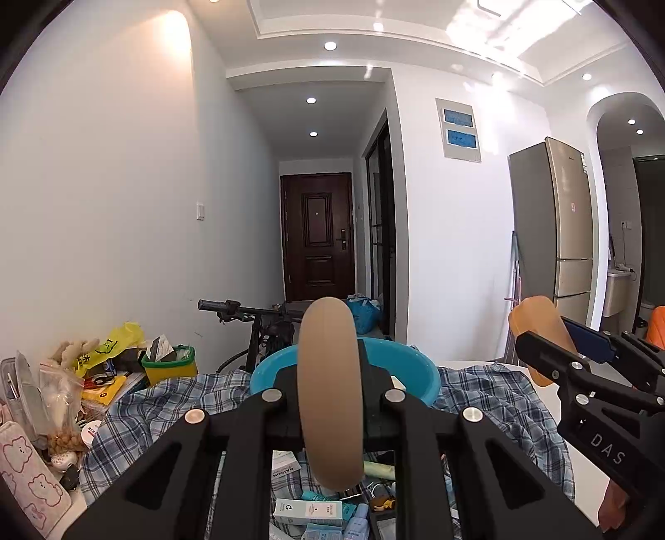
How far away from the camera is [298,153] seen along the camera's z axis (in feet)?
12.072

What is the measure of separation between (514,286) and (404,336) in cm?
100.7

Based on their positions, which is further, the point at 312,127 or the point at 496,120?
the point at 312,127

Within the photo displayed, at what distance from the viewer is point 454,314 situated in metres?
1.715

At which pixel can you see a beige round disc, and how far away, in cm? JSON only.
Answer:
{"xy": [328, 391], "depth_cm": 6.3}

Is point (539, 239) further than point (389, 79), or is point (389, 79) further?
point (389, 79)

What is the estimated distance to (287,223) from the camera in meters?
4.182

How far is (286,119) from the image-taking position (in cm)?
240.0

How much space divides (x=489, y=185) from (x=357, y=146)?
2357mm

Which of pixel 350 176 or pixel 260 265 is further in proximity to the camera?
pixel 350 176

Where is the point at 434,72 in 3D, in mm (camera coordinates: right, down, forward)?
(807, -1644, 1385)

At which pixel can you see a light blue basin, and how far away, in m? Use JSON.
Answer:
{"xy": [416, 370], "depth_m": 0.477}

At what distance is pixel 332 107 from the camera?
86.26 inches

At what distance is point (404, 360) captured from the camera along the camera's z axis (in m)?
0.519

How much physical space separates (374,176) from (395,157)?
1.262 meters

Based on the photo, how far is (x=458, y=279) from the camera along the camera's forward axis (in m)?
1.671

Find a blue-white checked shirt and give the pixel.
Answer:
(499, 399)

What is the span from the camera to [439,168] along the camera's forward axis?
153.4cm

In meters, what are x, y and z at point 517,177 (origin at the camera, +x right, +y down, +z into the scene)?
(1.419, -0.793, 1.465)

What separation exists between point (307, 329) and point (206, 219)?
1556mm
